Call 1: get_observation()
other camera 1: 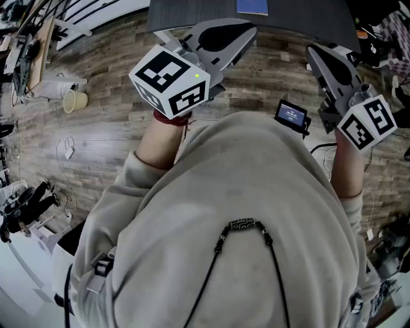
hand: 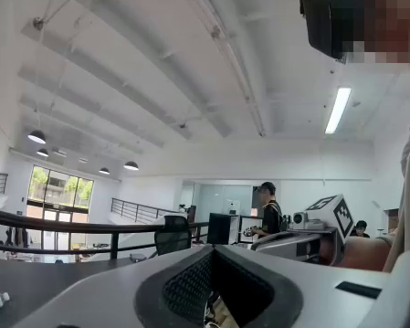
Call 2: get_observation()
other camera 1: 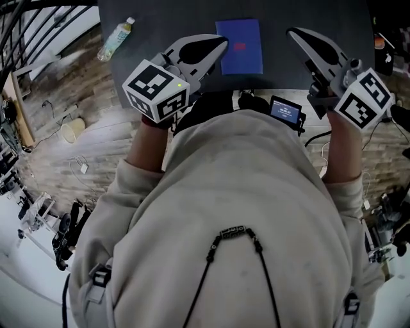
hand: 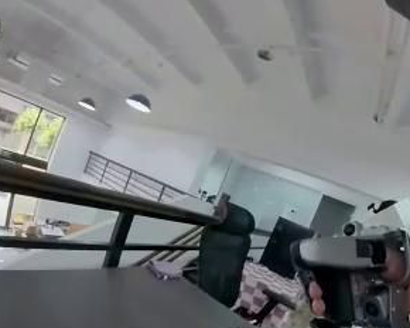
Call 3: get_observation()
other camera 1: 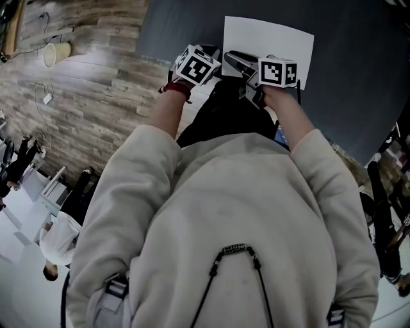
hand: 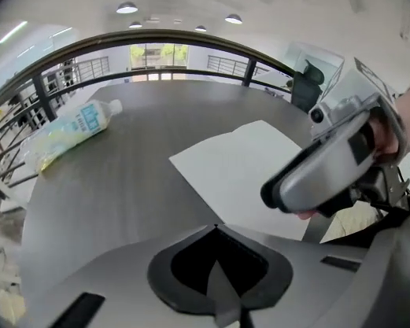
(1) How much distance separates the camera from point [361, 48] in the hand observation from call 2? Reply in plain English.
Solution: The distance from the camera to point [361, 48] in the hand observation from call 2 is 2.26 meters.
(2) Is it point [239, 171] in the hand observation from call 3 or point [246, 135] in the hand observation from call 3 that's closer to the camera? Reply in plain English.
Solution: Looking at point [239, 171] in the hand observation from call 3 and point [246, 135] in the hand observation from call 3, what sits nearer the lens is point [239, 171] in the hand observation from call 3.
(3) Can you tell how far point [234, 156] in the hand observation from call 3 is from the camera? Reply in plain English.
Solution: Point [234, 156] in the hand observation from call 3 has a depth from the camera of 0.23 meters.
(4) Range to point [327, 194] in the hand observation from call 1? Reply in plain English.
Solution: The camera is separated from point [327, 194] in the hand observation from call 1 by 2.42 meters.
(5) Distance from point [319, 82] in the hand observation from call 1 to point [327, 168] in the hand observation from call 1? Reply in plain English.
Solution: The Euclidean distance from point [327, 168] in the hand observation from call 1 to point [319, 82] in the hand observation from call 1 measures 1.96 meters.
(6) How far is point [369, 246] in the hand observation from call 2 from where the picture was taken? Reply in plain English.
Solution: The scene depth at point [369, 246] in the hand observation from call 2 is 0.16 meters.
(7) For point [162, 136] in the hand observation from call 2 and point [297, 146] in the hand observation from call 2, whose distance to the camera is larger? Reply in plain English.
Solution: Looking at point [162, 136] in the hand observation from call 2 and point [297, 146] in the hand observation from call 2, the one further back is point [162, 136] in the hand observation from call 2.
